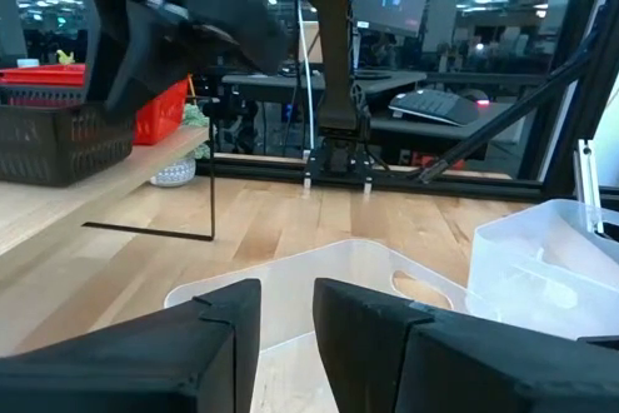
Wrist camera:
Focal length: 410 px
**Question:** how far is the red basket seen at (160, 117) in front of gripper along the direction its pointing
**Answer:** 11.7 inches.

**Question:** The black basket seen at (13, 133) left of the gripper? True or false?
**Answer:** True.

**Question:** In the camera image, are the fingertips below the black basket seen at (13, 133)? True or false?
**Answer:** True.

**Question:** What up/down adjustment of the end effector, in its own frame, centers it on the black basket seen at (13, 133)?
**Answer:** 1.0 inches up.

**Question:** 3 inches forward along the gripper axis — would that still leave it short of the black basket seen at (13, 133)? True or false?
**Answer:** True.

